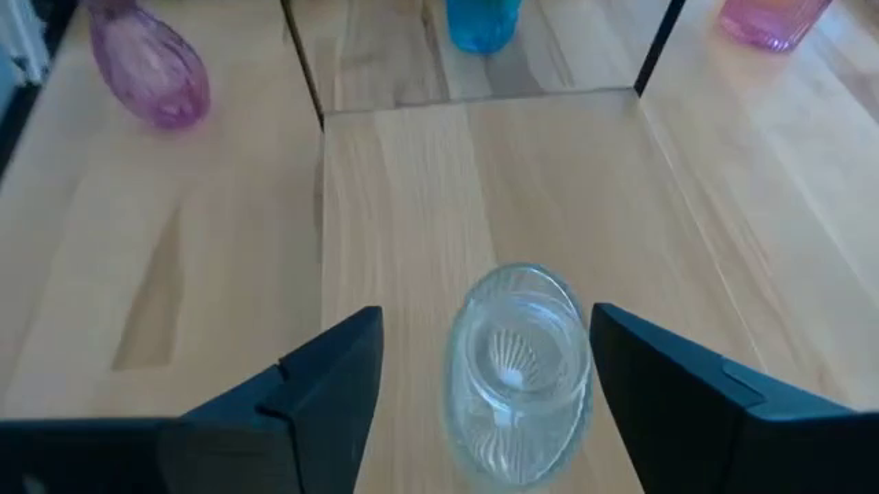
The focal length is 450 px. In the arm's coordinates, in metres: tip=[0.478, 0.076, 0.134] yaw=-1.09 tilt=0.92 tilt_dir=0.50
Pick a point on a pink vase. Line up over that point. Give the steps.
Pink vase: at (151, 66)
Going straight down, the gripper lands at: (475, 428)
Error right in the picture ~ -0.199 m
Error up in the picture ~ 0.204 m
Picture right, in the arm's axes = (cos(yaw), sin(yaw)) = (cos(-1.09), sin(-1.09)) = (0.462, -0.887)
Picture up, in the arm's axes = (-sin(yaw), cos(yaw)) = (0.887, 0.462)
Move = error right * picture right + error up * picture up = -0.199 * (0.462, -0.887) + 0.204 * (0.887, 0.462) = (0.089, 0.271) m
Target = tip + move = (0.478, 0.076) + (0.089, 0.271) = (0.567, 0.347) m
Length of the move = sqrt(0.089**2 + 0.271**2) = 0.285 m
Lined up before moving (within 0.02 m)? 0.285 >= 0.02, so no
